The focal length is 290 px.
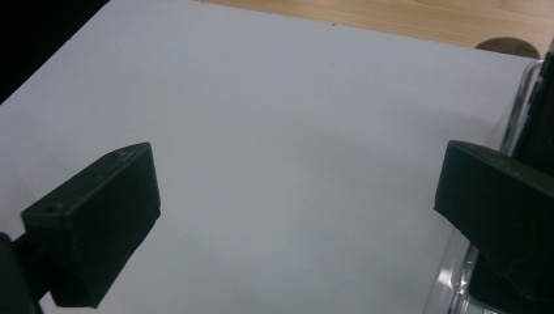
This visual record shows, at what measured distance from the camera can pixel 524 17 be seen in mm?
260

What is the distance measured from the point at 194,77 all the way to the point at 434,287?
0.29 m

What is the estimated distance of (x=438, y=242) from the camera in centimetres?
17.6

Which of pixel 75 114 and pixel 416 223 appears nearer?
pixel 416 223

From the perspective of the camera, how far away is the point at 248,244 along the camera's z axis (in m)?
0.21

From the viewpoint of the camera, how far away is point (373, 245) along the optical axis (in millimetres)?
186

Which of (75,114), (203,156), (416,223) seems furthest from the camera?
(75,114)

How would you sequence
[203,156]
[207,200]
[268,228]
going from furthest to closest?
[203,156], [207,200], [268,228]

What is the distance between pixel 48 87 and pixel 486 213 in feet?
1.67

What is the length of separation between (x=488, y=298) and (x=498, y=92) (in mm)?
148

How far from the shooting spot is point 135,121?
1.028 feet

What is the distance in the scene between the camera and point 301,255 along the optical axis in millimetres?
196

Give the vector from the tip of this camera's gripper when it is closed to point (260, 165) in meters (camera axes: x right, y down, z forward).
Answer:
(-0.022, 0.001, 0.128)

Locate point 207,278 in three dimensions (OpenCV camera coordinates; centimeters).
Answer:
(-5.1, 8.9, 20.7)

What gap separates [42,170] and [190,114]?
0.611ft

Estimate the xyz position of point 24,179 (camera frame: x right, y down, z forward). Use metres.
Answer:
(-0.286, 0.026, 0.319)

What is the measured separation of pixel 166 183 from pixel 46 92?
28.4 centimetres

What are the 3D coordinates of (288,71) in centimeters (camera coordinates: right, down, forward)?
(1.1, -8.5, 28.3)

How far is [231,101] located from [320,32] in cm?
11.8

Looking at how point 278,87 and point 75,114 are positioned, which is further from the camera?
point 75,114

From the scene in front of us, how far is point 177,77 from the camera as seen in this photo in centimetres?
32.8

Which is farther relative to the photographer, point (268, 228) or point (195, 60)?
point (195, 60)

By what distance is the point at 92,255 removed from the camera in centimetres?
6.1

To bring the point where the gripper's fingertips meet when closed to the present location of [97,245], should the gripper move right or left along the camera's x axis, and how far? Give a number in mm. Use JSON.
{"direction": "left", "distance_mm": 49}

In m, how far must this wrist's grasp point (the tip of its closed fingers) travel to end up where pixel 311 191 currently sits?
0.11

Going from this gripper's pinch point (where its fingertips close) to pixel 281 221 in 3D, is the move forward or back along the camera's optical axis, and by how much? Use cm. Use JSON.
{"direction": "forward", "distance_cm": 9.9}

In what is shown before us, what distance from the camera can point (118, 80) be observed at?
1.179 ft
